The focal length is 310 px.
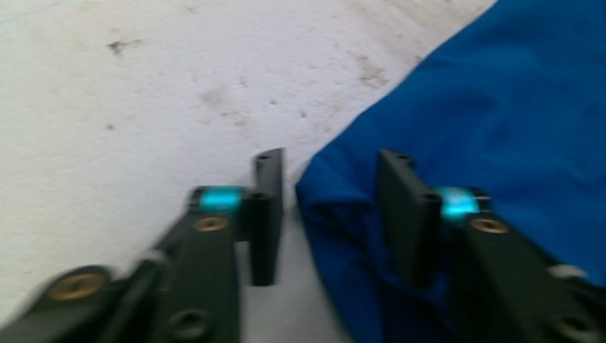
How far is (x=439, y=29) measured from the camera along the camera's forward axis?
0.177 meters

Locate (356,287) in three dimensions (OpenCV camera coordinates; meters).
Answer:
(0.015, 0.033, 0.088)

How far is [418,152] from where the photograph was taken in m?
0.120

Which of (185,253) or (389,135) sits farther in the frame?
(389,135)

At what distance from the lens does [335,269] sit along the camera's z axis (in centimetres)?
8.9

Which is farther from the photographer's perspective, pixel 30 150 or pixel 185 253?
pixel 30 150

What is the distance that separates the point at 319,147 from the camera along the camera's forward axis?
0.122m

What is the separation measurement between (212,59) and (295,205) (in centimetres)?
8.5

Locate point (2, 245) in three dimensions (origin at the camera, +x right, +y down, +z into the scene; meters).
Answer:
(-0.092, 0.022, 0.094)

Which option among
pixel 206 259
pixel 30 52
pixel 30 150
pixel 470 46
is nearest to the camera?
pixel 206 259

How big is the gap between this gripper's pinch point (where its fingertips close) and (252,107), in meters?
0.047

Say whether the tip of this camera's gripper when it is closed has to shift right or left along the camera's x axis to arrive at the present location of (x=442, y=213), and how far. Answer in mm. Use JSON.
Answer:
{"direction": "right", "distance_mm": 25}

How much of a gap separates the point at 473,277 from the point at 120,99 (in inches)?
5.31

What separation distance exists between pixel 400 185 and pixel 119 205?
3.60 inches

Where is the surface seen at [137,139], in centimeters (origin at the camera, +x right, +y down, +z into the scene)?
(-6.3, -1.2, 11.7)

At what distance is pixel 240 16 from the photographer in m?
0.159

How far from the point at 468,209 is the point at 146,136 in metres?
0.112

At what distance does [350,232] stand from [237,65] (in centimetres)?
9.4

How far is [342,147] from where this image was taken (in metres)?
0.113

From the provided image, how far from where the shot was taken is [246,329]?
93 mm

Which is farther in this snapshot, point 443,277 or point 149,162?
point 149,162

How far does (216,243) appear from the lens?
63 mm

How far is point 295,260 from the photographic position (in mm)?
97

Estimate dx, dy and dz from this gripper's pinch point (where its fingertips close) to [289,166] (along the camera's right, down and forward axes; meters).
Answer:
(-0.015, -0.004, 0.002)

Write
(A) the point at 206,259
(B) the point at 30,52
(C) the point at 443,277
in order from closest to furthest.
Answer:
(A) the point at 206,259
(C) the point at 443,277
(B) the point at 30,52

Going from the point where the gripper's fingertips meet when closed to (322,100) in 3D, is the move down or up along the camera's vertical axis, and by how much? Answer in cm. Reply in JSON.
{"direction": "up", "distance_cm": 3.4}

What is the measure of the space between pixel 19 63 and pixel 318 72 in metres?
0.125
